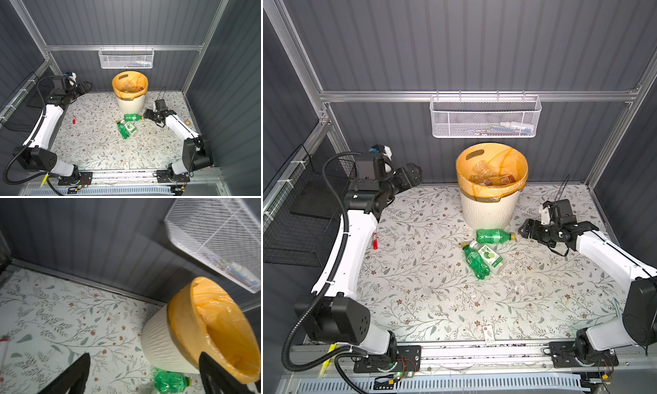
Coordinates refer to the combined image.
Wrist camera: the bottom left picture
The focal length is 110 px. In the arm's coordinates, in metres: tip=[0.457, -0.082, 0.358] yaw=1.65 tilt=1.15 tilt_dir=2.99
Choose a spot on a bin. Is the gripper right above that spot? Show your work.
Bin: pixel (157, 347)
Going straight down, the gripper lands at: (91, 375)
Gap right in the image ≈ 0.175 m
Gap up in the image ≈ 0.072 m
Image right, in the arm's axes = (cos(yaw), sin(yaw)) = (cos(1.65), sin(1.65)) = (-0.079, 0.997)
Image up, in the arm's axes = (-sin(yaw), cos(yaw)) = (-0.997, -0.079)
Move = gap right * image right + gap up * image up = 0.175 * (-0.079, 0.997) + 0.072 * (-0.997, -0.079) = (-0.086, 0.169) m
Target = tip + move = (0.457, -0.082) + (-0.086, 0.169) = (0.371, 0.087) m
Length of the move = sqrt((-0.086)^2 + 0.169^2) = 0.190 m
Lined up (within 0.02 m)? 0.190 >= 0.02, so no
